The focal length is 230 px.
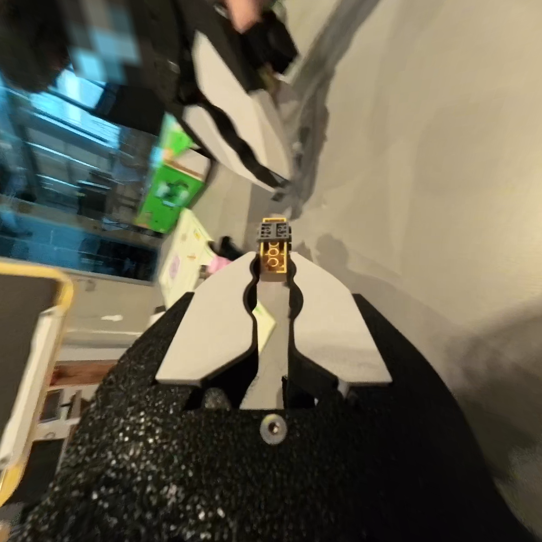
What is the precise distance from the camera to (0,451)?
298mm

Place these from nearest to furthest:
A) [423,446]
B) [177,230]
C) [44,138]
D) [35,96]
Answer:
[423,446] → [177,230] → [35,96] → [44,138]

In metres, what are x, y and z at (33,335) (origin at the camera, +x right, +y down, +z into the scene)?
(-0.362, 0.098, 0.346)

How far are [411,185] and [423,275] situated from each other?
1.92 inches

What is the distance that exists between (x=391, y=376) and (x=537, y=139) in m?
0.104

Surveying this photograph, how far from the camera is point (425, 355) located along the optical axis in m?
0.098

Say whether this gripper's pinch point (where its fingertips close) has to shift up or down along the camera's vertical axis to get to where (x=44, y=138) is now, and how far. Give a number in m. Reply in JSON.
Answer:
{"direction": "up", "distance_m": 2.184}

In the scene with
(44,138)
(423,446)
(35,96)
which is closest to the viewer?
(423,446)

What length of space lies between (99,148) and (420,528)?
18.019ft

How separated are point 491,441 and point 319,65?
0.280 meters

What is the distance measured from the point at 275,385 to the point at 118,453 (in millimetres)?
132

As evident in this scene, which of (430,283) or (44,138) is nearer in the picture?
(430,283)

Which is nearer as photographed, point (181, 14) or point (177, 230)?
point (181, 14)

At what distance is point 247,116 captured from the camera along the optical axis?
0.146m

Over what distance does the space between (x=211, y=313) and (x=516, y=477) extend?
0.113 meters

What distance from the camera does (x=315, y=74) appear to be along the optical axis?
20.8cm

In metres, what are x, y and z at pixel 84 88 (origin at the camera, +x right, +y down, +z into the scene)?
(-3.085, -3.024, 3.763)

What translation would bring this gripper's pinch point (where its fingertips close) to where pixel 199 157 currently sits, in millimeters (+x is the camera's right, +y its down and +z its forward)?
(-125, -187, 250)

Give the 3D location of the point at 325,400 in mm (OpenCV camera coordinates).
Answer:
(14, 33, 58)

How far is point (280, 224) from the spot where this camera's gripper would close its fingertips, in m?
0.024

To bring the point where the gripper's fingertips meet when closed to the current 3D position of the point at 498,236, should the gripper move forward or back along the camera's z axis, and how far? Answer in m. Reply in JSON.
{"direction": "back", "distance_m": 0.056}

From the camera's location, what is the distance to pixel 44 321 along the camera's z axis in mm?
346

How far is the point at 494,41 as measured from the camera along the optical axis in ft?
0.336

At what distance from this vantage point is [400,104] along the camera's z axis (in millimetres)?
133

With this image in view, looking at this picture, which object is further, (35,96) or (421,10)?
(35,96)

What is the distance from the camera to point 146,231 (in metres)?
3.842

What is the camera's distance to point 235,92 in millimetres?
140
